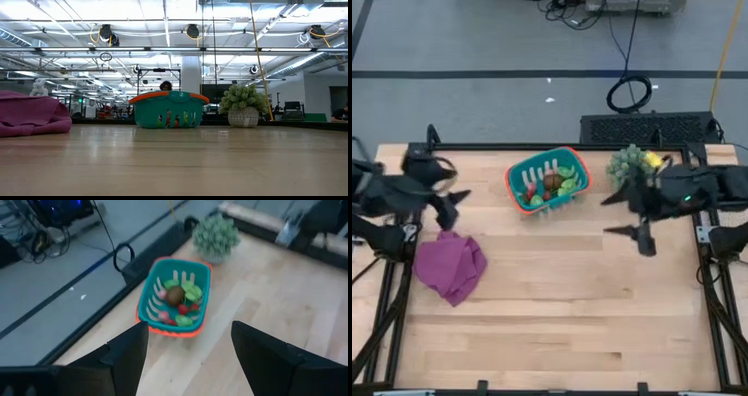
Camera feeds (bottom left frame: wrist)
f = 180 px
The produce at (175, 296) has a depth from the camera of 496mm.
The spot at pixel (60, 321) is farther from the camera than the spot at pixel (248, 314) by 952mm.
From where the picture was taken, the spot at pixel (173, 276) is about 552mm away.
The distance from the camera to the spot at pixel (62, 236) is 1969mm.
